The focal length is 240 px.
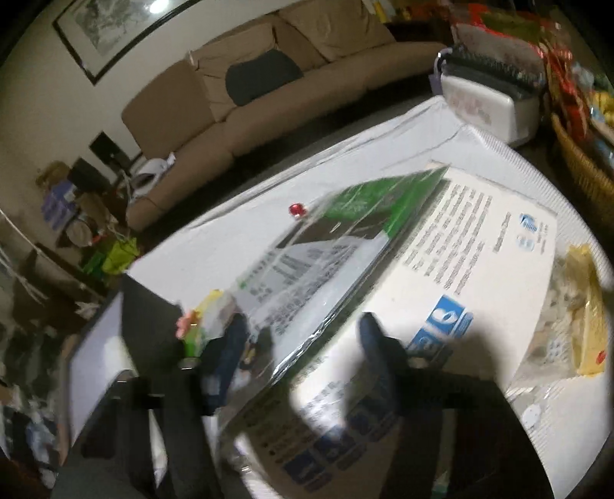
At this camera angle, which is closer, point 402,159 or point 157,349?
point 157,349

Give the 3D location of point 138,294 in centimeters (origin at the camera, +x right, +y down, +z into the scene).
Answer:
(-23.0, 5.5, 27.2)

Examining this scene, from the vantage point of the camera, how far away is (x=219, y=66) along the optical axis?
93.6 centimetres

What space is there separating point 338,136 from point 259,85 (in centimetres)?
89.1

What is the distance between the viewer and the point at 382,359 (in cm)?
8.2

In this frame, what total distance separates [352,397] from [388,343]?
48mm

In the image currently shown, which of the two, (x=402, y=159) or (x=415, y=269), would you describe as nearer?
(x=415, y=269)

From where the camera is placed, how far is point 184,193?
91.3cm

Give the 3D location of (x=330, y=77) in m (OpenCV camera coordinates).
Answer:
(0.133, -0.807, 0.847)

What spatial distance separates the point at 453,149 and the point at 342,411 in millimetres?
396

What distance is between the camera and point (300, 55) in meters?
1.02

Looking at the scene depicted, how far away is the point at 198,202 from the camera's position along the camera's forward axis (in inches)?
38.20

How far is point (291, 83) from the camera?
1.00 meters

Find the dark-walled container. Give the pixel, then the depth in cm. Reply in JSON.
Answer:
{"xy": [150, 318], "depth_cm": 26.0}

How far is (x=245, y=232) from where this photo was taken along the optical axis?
0.40 metres

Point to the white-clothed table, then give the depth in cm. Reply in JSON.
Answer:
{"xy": [345, 161], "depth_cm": 39.2}

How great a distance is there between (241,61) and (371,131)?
1.09 meters

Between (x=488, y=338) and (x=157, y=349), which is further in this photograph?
(x=157, y=349)

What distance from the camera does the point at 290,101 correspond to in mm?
824

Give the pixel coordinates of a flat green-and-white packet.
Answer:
(326, 261)
